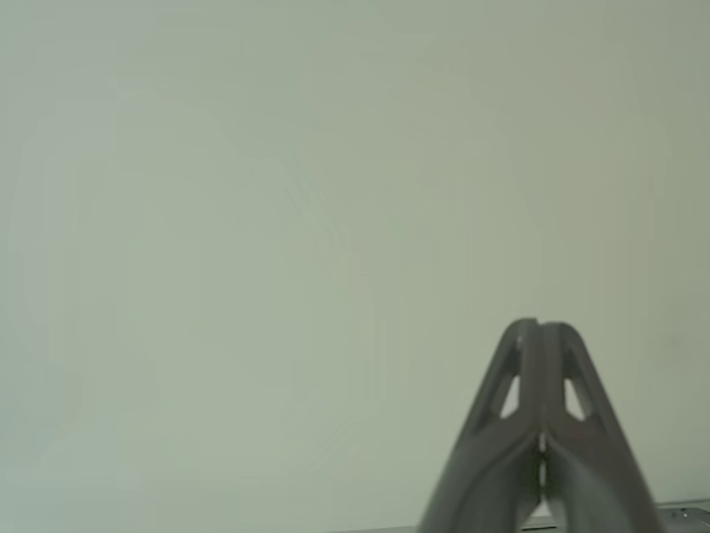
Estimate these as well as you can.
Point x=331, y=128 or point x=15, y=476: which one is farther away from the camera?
Point x=15, y=476.

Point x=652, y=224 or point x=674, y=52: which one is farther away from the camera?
Point x=652, y=224.

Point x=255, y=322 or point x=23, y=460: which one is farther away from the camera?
Point x=23, y=460.

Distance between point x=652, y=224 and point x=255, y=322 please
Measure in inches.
20.2 inches.

